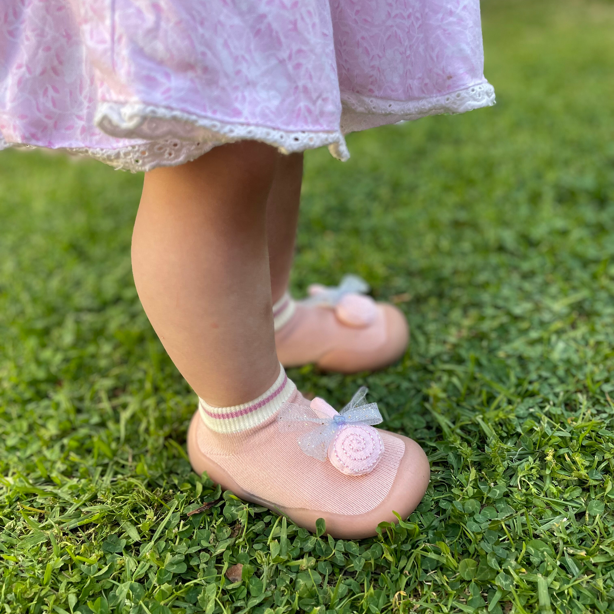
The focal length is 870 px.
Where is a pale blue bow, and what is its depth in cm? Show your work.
Pixel: (326, 423)
Opposite edges: (280, 428), (378, 409)
Span in the image = sqrt((378 - 280)^2 + (428 - 409)^2) = 100 px
Real span: about 5.7 cm
Depth = focal length * real span / span in the image = 870 * 5.7 / 100 = 49.6 cm
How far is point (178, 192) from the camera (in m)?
0.435
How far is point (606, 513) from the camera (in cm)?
47.1
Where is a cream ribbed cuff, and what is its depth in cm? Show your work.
Pixel: (247, 410)
Opposite edges: (207, 425), (295, 388)
Span in the image = sqrt((295 - 207)^2 + (425 - 388)^2) = 95 px
Real span: about 5.5 cm
Depth = focal length * real span / span in the image = 870 * 5.5 / 95 = 50.4 cm
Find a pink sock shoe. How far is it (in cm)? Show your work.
Pixel: (309, 459)
Opposite edges: (190, 428), (425, 490)
Span in the image = sqrt((425 - 190)^2 + (490 - 428)^2) = 243 px
Real span: about 13.9 cm
Depth = focal length * real span / span in the image = 870 * 13.9 / 243 = 49.8 cm
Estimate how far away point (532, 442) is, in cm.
50.8
